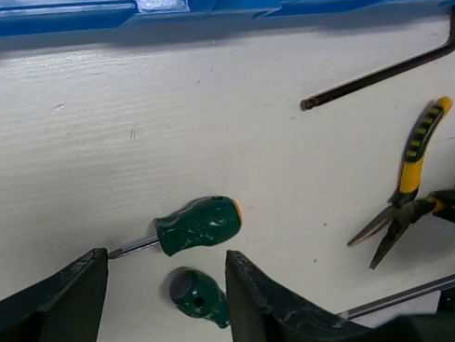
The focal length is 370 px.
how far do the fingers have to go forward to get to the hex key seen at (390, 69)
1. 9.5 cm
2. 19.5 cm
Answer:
2
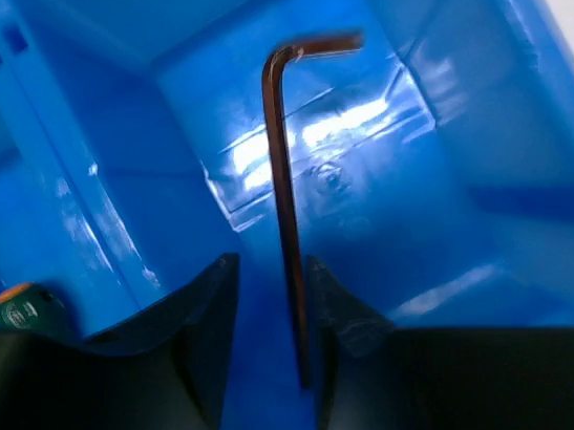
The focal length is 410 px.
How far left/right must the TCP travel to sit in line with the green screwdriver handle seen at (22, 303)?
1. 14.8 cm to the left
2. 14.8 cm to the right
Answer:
1
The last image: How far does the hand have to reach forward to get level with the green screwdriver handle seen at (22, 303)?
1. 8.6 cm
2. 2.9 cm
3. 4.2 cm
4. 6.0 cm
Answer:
2
